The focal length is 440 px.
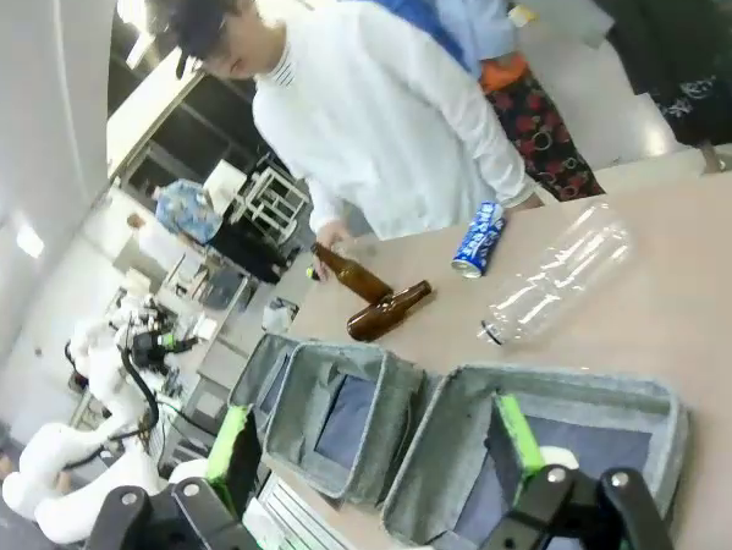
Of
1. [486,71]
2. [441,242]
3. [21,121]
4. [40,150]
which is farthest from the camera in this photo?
[40,150]

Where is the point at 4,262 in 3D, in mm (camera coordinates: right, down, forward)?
(-3636, -155, 3313)

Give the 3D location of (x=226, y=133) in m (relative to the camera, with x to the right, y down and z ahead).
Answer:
(-1.854, -1.891, 5.435)

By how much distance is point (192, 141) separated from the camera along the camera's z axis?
5.31 metres

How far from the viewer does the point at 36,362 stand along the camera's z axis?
4.54 meters

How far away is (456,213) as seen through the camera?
0.99 metres

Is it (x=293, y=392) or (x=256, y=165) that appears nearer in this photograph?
(x=293, y=392)

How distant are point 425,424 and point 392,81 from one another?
2.179 ft

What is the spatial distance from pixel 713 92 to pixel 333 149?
44.35 inches

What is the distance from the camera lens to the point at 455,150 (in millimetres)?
928

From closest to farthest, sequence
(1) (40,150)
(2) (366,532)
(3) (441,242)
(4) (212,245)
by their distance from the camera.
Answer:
1. (2) (366,532)
2. (3) (441,242)
3. (1) (40,150)
4. (4) (212,245)

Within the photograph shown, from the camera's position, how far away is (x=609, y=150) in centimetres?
192.2

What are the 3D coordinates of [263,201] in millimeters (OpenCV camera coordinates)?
(-1365, -988, 5663)

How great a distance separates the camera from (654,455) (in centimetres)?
31.7

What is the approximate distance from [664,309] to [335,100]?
72.2 centimetres

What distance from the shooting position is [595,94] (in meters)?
2.25

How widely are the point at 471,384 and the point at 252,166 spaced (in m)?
5.67

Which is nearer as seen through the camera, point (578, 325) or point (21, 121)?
point (578, 325)

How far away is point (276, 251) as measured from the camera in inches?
215.71

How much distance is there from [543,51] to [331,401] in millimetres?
3499

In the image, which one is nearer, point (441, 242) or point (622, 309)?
point (622, 309)

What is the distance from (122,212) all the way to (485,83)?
553.1cm

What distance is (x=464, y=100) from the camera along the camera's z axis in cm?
85.4
